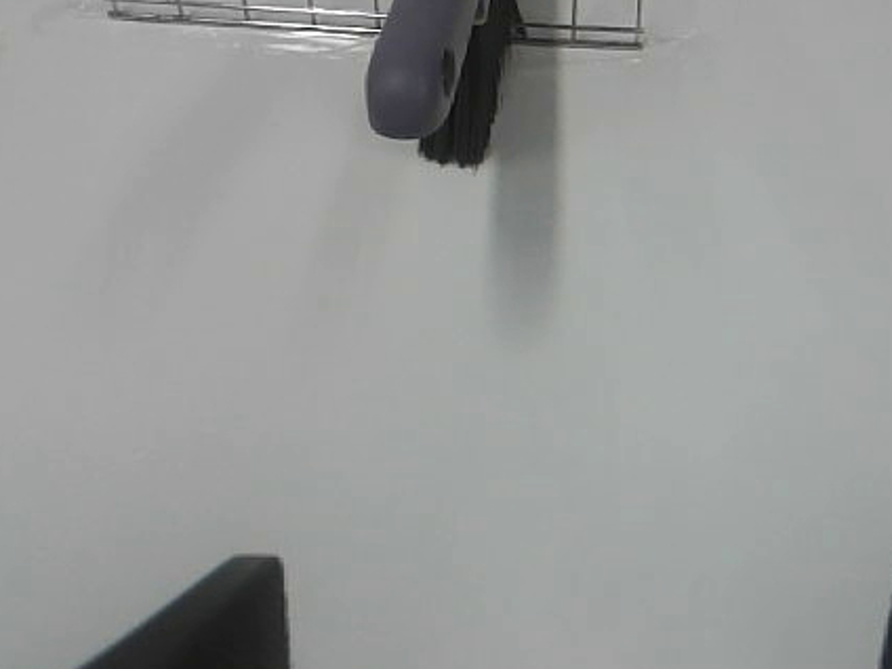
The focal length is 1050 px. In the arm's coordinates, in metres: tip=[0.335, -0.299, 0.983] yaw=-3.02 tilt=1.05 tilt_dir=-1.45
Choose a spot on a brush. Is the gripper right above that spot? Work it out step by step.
Brush: at (434, 19)
Spot straight below the gripper: below the image
Offset right in the image ≈ -0.048 m
Offset up in the image ≈ 0.282 m
Image right, in the arm's axes = (cos(yaw), sin(yaw)) = (cos(-3.02), sin(-3.02)) = (-0.993, -0.121)
Image up, in the arm's axes = (-sin(yaw), cos(yaw)) = (0.121, -0.993)
Move = offset right × image right + offset up × image up = -0.048 × (-0.993, -0.121) + 0.282 × (0.121, -0.993) = (0.082, -0.274) m
Target = tip + move = (0.335, -0.299) + (0.082, -0.274) = (0.417, -0.573) m
Length of the move = √(0.082² + (-0.274)²) = 0.286 m
Lined up (within 0.02 m)? 0.286 ≥ 0.02, so no
